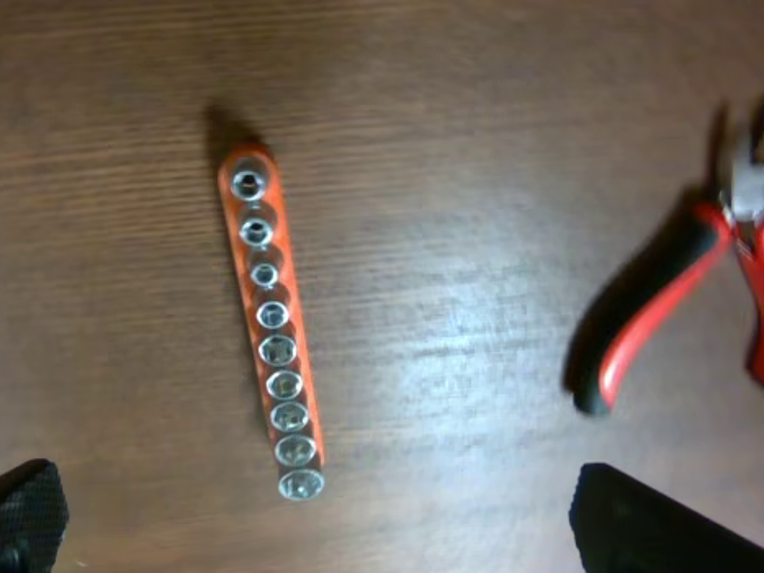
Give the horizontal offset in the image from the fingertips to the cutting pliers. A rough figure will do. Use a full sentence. I need to move sideways to line up with the cutting pliers, and the move is 13 cm to the right.
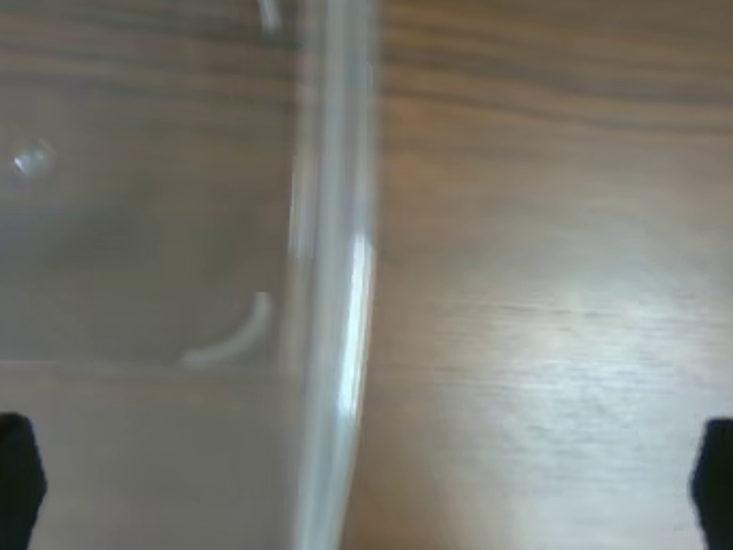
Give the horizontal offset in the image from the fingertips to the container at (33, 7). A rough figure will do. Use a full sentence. I need to move sideways to line up with the container at (33, 7), and the move is 10 cm to the left.
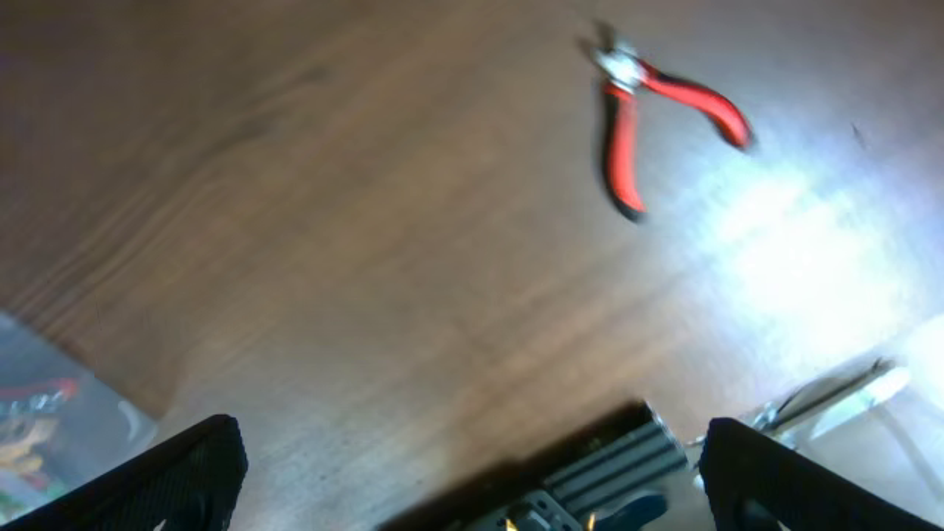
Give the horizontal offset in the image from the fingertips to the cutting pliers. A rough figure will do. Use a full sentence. I need to move sideways to line up with the cutting pliers, and the move is 9 cm to the right.
